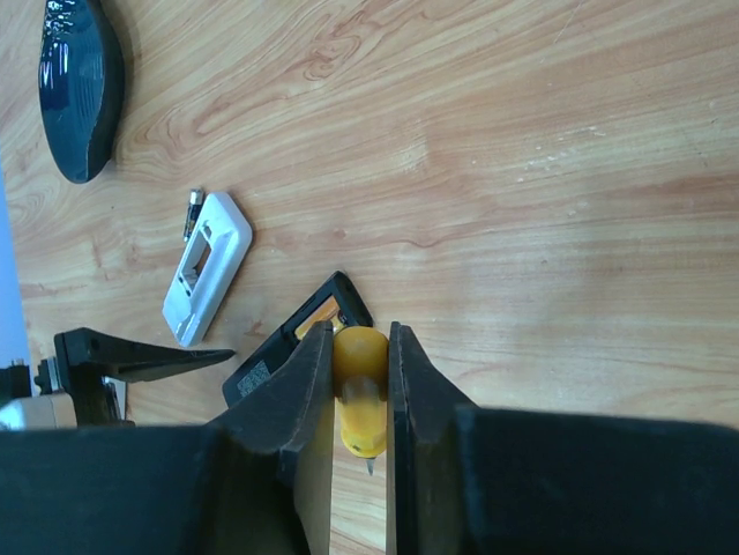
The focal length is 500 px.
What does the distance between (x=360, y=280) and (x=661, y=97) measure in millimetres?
166

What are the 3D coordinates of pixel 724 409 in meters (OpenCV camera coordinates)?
(0.128, 0.047, 0.179)

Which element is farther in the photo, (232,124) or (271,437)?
(232,124)

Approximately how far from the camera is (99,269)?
0.532 meters

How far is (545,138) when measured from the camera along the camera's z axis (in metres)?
0.208

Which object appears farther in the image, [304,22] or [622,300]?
[304,22]

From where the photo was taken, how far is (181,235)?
1.342 ft

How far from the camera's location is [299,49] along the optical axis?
295 mm

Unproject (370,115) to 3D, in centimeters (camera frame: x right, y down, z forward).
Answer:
(0.0, -8.8, 26.7)

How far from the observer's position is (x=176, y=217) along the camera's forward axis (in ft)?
1.350

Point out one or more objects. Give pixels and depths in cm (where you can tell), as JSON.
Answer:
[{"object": "orange-handled screwdriver", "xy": [361, 387], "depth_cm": 13.0}, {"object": "black remote", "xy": [289, 337]}]

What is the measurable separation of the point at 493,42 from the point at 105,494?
0.760ft

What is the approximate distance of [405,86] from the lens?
9.84 inches

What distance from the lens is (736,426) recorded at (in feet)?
0.581

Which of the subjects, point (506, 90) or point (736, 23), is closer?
point (736, 23)

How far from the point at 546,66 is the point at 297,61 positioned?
0.156 meters

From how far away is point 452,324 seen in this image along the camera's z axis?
24.9cm

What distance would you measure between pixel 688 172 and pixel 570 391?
0.098 m
